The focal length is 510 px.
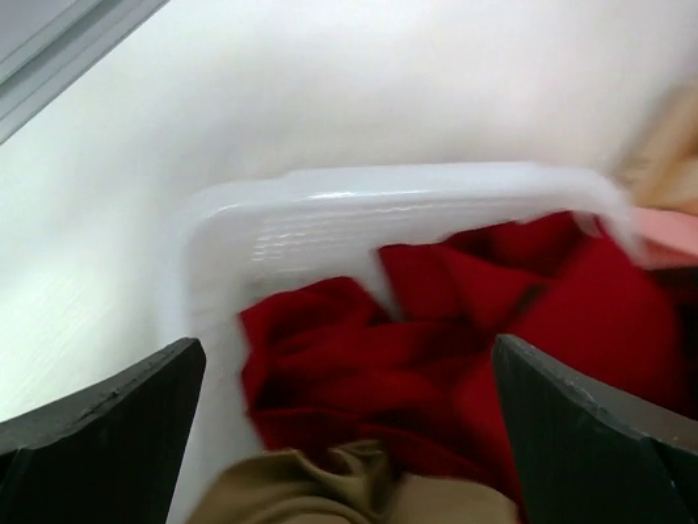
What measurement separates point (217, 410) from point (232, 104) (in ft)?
0.633

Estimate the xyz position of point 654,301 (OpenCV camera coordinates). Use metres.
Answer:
(0.149, 0.019, 0.248)

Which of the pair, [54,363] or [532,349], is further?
[54,363]

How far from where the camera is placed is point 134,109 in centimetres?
31.6

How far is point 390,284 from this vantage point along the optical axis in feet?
1.057

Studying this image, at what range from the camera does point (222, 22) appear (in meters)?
0.333

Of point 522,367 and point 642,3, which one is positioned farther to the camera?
point 642,3

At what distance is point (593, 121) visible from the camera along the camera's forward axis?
41.1 centimetres

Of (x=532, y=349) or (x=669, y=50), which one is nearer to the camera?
(x=532, y=349)

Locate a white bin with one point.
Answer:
(322, 202)

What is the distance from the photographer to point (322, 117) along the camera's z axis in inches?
13.69

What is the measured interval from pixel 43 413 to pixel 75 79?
28.7 cm

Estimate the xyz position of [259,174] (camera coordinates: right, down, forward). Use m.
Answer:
(-0.059, -0.058, 0.334)

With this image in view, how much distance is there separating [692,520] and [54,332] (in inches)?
12.61

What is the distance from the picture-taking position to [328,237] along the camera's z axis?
0.327 metres

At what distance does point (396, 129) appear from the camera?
14.29 inches

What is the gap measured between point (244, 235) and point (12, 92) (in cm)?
16.4

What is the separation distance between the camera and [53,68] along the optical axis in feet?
1.033
